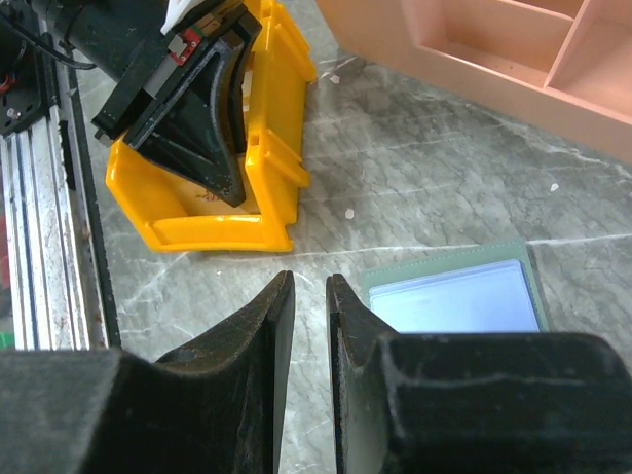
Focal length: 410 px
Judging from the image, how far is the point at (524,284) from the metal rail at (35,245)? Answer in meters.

0.443 meters

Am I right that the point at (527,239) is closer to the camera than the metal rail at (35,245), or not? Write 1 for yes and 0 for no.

1

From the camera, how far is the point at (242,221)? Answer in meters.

0.268 meters

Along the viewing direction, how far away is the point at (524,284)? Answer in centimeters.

23.1 centimeters

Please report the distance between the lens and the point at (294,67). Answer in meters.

0.295 meters

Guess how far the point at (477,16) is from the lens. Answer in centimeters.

23.6 centimeters

